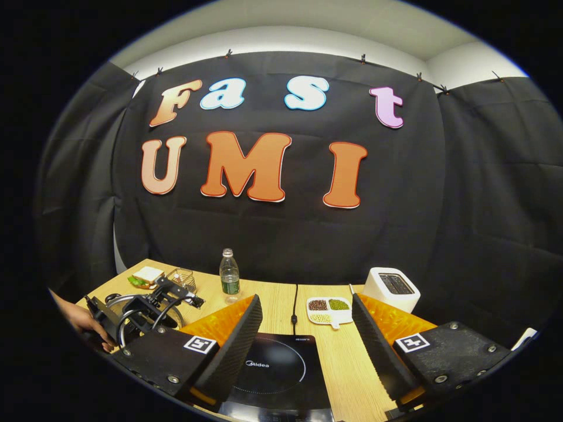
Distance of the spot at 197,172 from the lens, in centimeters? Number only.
69.4
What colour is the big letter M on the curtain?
The letter M is orange.
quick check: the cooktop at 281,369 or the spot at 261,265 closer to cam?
cooktop at 281,369
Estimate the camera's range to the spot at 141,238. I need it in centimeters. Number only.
77.7
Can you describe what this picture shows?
A fisheye view from between two gripper jaws shows a wooden table with a bottle, a black cooktop and other items, in front of a black curtain with large letters reading "Fast UMI".
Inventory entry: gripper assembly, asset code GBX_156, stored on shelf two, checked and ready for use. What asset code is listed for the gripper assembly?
GBX_156
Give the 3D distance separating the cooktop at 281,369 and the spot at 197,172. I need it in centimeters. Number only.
76.4
